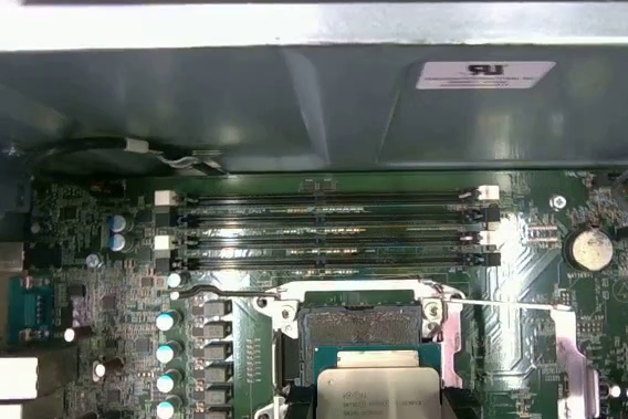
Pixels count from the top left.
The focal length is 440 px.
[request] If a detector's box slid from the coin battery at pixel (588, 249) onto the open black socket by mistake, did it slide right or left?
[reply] left
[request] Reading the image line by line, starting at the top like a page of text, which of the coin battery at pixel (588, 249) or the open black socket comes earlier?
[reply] the coin battery
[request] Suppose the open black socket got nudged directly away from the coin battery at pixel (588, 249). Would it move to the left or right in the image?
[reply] left
